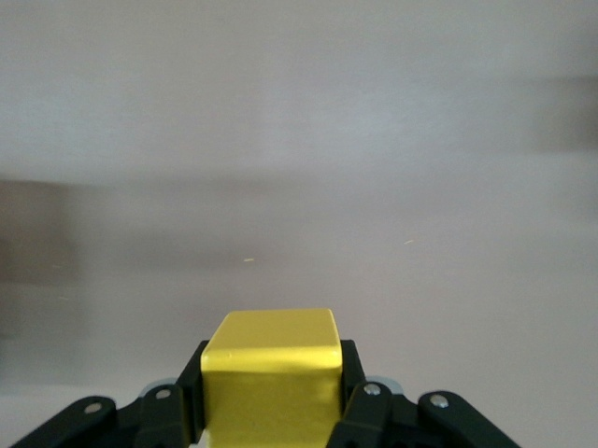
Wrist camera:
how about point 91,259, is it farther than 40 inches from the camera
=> no
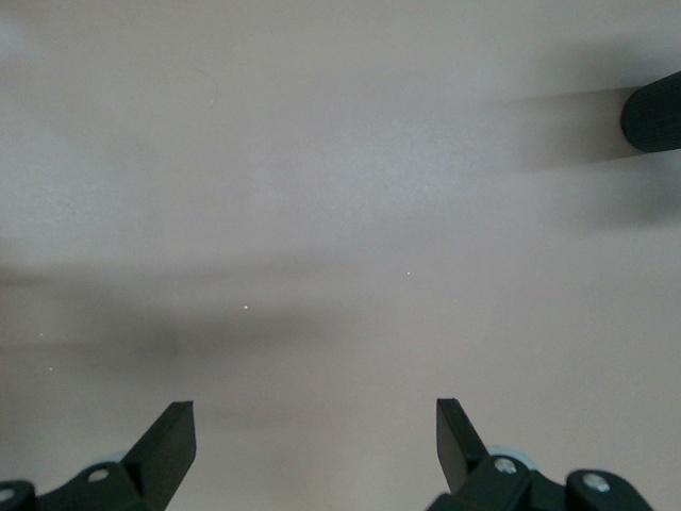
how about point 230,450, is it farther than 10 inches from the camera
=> yes
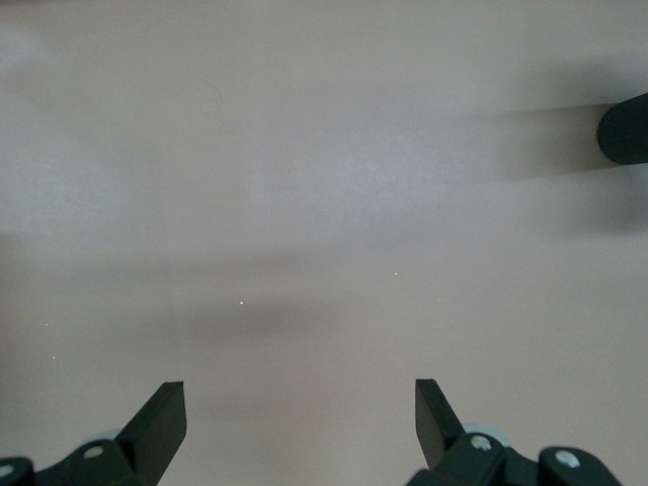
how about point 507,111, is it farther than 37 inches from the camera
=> no
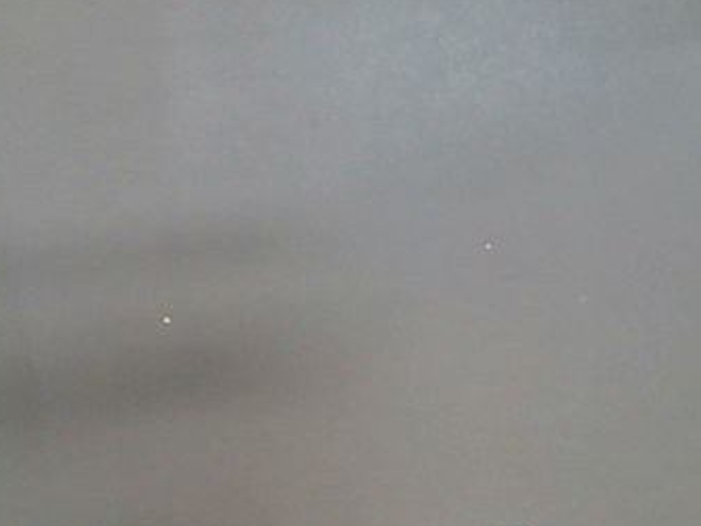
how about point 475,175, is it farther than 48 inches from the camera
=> no
